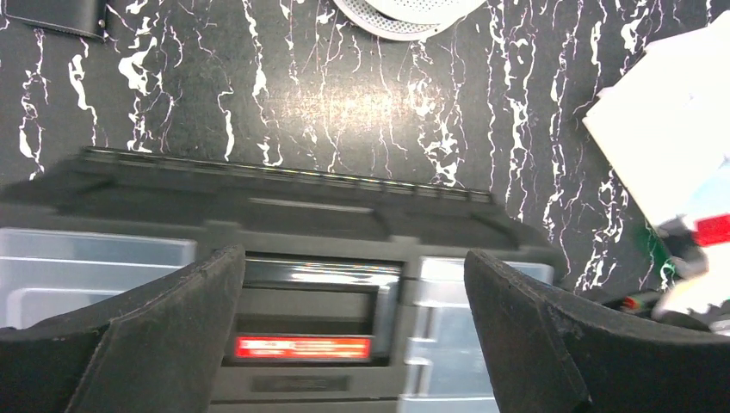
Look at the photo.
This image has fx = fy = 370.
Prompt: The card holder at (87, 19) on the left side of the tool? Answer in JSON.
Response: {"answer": true}

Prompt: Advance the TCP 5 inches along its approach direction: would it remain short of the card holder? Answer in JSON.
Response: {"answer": true}

